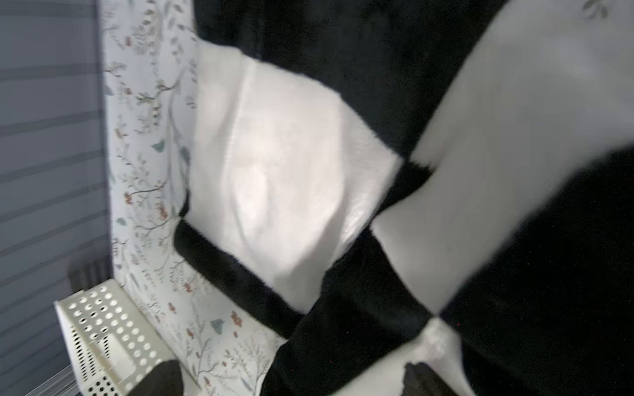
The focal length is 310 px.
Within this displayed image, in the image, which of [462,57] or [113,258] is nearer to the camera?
[462,57]

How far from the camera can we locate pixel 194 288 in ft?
1.157

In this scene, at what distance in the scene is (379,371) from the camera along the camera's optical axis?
0.450 ft

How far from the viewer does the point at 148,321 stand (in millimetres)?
477

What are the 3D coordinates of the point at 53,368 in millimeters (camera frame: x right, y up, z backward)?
(-525, -317, -583)

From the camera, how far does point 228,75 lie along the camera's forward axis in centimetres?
17.6

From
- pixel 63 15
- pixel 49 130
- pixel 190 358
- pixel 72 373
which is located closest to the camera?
pixel 63 15

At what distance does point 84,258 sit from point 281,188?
17.91 inches

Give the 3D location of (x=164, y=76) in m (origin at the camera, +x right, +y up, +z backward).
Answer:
(-0.130, 0.096, -0.257)

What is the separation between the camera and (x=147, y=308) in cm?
46.4

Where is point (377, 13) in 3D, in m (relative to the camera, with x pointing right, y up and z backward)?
(0.023, 0.067, -0.124)

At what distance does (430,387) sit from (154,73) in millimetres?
290

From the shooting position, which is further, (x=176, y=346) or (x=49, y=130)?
(x=176, y=346)

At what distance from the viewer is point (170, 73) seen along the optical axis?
0.253 meters

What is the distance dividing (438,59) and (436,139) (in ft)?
0.089

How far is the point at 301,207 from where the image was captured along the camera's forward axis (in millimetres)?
190

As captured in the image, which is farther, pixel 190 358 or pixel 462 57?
pixel 190 358

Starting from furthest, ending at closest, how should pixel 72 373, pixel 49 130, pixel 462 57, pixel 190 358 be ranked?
pixel 72 373 → pixel 190 358 → pixel 49 130 → pixel 462 57

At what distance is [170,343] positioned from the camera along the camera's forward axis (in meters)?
0.457

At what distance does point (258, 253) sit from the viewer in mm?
231

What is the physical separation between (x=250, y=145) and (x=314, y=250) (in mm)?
73

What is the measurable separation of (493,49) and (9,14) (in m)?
0.346

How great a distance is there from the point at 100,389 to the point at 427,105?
81.7 cm
